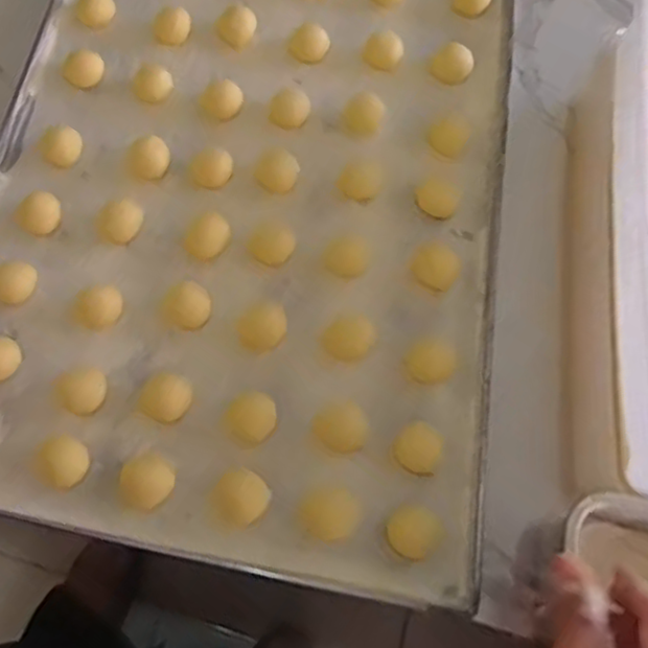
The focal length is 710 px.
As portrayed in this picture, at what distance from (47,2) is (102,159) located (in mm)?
159

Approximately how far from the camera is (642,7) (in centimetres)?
49.9

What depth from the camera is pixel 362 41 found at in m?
0.61

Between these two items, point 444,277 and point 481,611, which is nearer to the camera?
point 481,611

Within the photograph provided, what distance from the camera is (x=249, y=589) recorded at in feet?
4.04

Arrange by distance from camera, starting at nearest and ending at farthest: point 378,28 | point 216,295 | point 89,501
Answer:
point 89,501, point 216,295, point 378,28

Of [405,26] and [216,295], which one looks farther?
[405,26]

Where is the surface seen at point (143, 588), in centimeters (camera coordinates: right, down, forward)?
(-30.1, 42.5, 117.8)

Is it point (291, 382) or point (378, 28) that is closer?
point (291, 382)

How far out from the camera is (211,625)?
1.20 metres

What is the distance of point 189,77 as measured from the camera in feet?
1.93

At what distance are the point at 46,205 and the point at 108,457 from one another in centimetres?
19.9

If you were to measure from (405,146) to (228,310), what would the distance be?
0.20 meters

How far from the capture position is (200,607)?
3.938ft

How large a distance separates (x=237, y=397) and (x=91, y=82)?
301 mm

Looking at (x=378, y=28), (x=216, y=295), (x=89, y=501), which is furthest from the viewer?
(x=378, y=28)

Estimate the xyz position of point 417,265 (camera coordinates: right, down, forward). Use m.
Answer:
(0.070, -0.048, 0.563)

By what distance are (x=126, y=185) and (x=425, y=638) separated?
38.15 inches

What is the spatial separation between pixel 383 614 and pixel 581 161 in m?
0.92

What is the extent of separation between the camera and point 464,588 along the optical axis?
0.49 m

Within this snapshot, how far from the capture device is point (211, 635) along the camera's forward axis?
1.20 meters

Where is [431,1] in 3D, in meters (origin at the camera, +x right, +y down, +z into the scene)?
(0.094, -0.293, 0.624)

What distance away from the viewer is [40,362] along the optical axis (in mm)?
508
